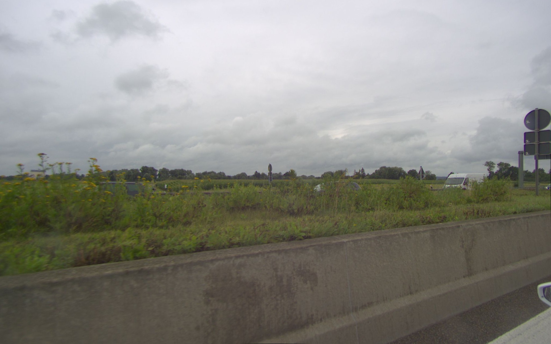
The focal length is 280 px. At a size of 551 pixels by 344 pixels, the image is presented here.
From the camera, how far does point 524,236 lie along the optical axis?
14.2 ft

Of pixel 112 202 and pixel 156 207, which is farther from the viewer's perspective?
pixel 156 207

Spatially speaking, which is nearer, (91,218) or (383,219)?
(91,218)

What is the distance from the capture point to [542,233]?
4617 mm

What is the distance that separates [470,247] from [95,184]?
15.3ft

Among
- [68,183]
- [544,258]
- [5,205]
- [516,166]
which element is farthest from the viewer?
[516,166]

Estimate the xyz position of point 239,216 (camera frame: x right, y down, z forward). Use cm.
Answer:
(-53, 58, 397)

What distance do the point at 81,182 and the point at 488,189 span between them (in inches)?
369

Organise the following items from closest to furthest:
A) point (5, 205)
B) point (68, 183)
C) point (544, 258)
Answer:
point (5, 205)
point (68, 183)
point (544, 258)

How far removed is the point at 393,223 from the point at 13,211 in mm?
4094

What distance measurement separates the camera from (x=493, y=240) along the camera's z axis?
3889 mm

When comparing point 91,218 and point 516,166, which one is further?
point 516,166

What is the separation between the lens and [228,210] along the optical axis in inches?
172

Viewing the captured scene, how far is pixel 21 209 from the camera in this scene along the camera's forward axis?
2939 millimetres

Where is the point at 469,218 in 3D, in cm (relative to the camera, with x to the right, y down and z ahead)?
(261, 58, 385)

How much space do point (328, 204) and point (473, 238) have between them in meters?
2.15

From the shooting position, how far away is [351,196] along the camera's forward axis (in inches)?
208

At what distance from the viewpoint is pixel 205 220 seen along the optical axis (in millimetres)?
3620

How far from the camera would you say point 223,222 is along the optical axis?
137 inches

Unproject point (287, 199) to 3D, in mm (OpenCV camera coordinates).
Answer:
(160, 384, 4425)

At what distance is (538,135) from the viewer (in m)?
10.1

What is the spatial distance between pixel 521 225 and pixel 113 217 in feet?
19.3

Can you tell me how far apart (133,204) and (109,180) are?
1.54 feet
